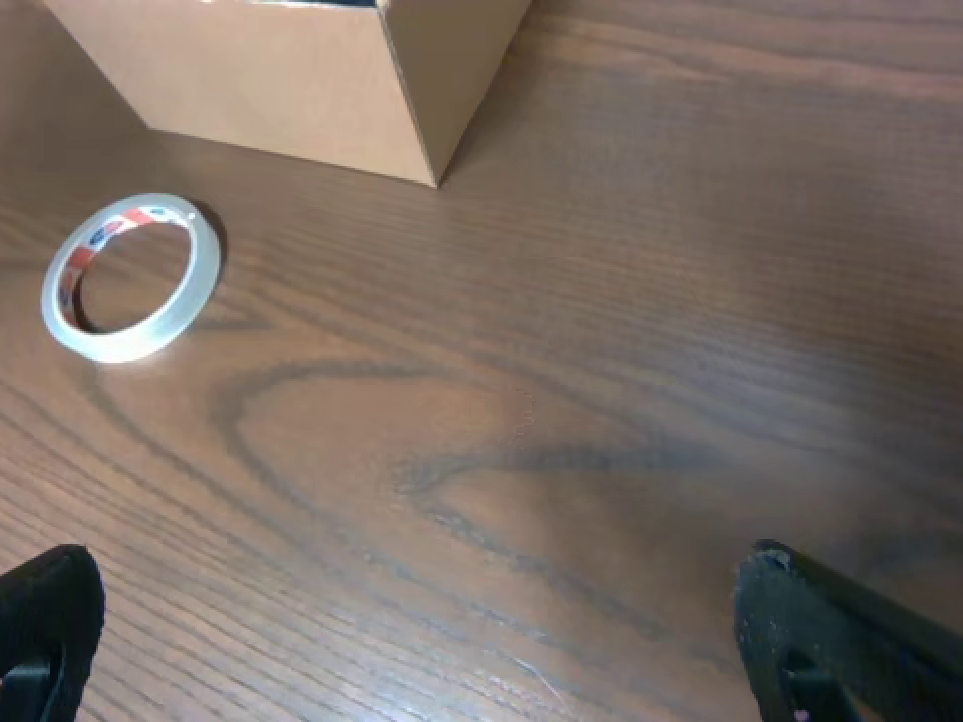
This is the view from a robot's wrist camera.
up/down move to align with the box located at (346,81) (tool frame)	64 mm up
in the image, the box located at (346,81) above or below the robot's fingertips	above
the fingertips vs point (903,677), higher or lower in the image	higher
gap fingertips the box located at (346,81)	235 mm
